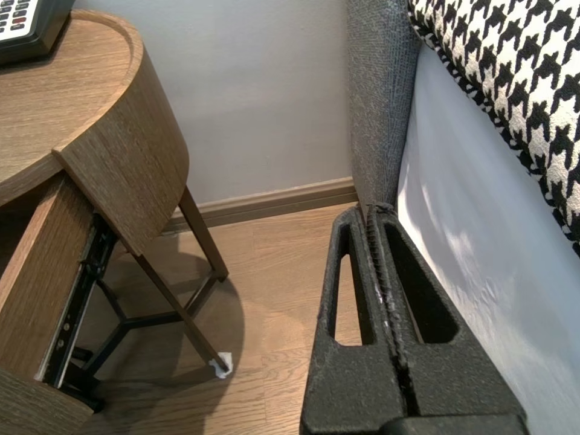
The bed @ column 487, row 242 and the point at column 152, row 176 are 33.4 cm apart.
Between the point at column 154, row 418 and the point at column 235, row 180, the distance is 56.1 cm.
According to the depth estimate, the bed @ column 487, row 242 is 29.6 cm from the camera.
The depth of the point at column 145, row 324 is 85.4 cm.
